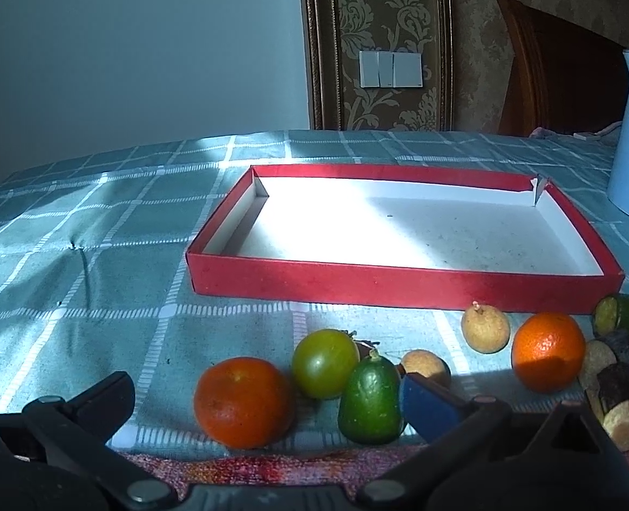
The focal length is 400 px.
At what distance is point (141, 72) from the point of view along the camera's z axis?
759 mm

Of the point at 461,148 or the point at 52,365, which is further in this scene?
the point at 461,148

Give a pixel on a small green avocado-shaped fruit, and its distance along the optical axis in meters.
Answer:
(371, 399), 0.163 meters

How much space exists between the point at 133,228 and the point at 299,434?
0.928 ft

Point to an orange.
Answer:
(244,402)

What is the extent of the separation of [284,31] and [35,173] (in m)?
0.599

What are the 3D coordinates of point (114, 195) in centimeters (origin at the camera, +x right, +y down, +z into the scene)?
(-24.6, -7.8, 45.4)

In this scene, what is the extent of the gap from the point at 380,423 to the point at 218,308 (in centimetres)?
14.2

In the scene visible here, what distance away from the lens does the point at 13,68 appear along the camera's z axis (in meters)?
0.647

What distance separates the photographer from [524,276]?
22.7 cm

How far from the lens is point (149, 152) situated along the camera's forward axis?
0.623m

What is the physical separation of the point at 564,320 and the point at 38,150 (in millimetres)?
999

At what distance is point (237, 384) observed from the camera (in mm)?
162

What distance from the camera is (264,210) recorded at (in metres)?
0.388

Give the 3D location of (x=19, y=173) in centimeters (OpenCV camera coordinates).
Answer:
(-56.7, -17.1, 62.0)

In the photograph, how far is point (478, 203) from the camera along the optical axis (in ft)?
1.291

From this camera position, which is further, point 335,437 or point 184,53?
point 184,53

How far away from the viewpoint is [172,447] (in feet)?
0.526

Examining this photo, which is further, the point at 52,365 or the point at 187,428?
the point at 52,365

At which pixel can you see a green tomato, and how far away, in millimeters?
(324, 363), 181 millimeters

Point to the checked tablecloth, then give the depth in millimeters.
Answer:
(7, 281), 290 millimeters
